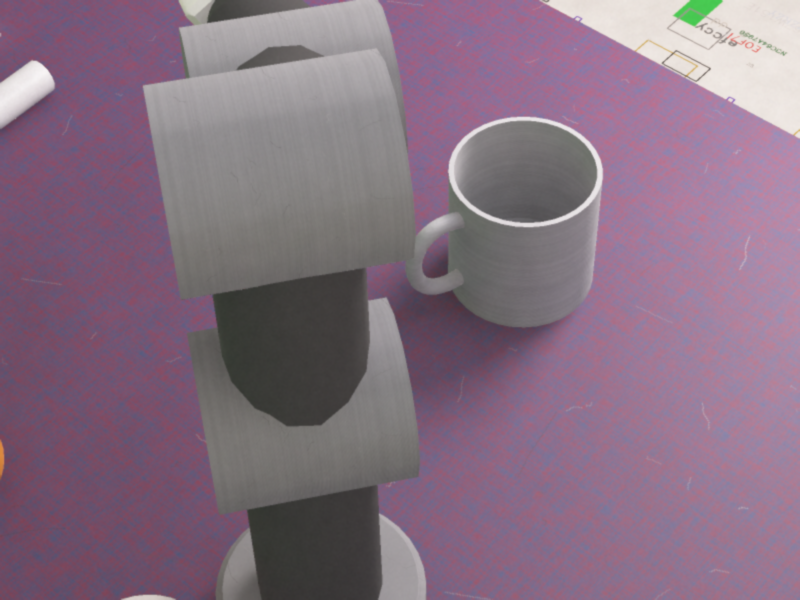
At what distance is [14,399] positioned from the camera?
3.403ft

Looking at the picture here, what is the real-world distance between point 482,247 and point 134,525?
25.6cm

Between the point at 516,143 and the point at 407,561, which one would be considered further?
the point at 516,143

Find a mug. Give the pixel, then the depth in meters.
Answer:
(514, 254), 1.016 meters

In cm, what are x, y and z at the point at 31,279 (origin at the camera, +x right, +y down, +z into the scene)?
(-23.2, -1.3, 109.8)

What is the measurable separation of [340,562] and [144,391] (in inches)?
9.61

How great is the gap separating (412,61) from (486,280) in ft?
0.80

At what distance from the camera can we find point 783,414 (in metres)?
1.02

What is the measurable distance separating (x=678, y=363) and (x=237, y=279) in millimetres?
450

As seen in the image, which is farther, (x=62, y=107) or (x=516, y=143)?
(x=62, y=107)

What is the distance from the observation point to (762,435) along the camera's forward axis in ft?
3.31

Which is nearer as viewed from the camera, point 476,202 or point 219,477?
point 219,477

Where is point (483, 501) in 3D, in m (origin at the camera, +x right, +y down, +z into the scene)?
(0.047, 0.114, 0.984)

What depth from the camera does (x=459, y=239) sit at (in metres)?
1.04

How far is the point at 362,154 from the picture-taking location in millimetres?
641

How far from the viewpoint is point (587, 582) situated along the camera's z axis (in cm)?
94.9

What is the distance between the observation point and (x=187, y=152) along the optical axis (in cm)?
63.5

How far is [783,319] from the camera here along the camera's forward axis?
1066 millimetres
